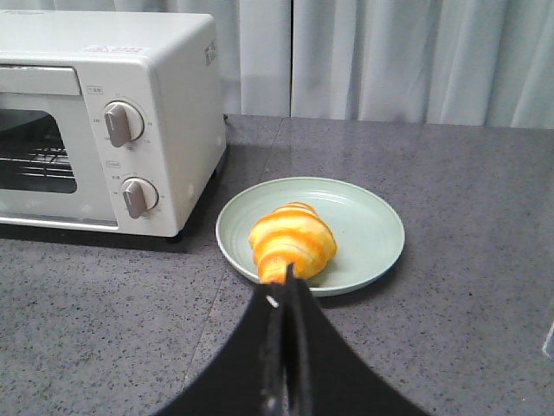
Measured left/right from the fingertips, the green plate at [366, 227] sits 97 mm to the right.
Projected onto the approach axis, the distance from the fingertips to the green plate comes to 336 mm.
